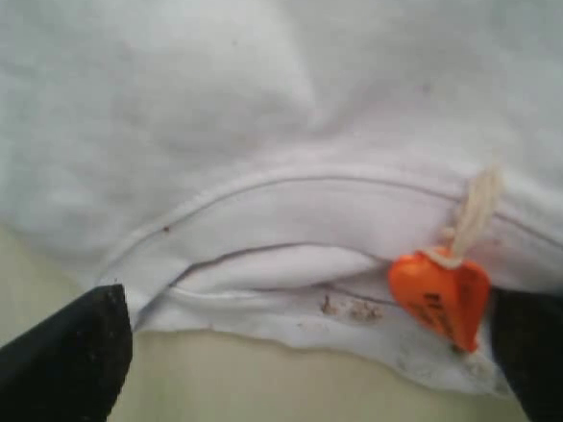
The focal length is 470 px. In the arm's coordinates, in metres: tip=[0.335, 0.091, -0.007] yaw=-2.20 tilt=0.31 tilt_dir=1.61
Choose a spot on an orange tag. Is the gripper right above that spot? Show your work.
Orange tag: at (447, 299)
Going straight down, the gripper lands at: (316, 300)
Error right in the image ~ 0.031 m
Error up in the image ~ 0.017 m
Image right, in the arm's axes = (cos(yaw), sin(yaw)) = (cos(-2.20), sin(-2.20)) = (-0.589, -0.808)
Image up, in the arm's axes = (-sin(yaw), cos(yaw)) = (0.808, -0.589)
Move = error right * image right + error up * image up = 0.031 * (-0.589, -0.808) + 0.017 * (0.808, -0.589) = (-0.005, -0.035) m
Goal = tip + move = (0.335, 0.091) + (-0.005, -0.035) = (0.330, 0.056) m
Distance to move = sqrt((-0.005)**2 + (-0.035)**2) = 0.035 m
Lined up (within 0.02 m)? 0.035 >= 0.02, so no
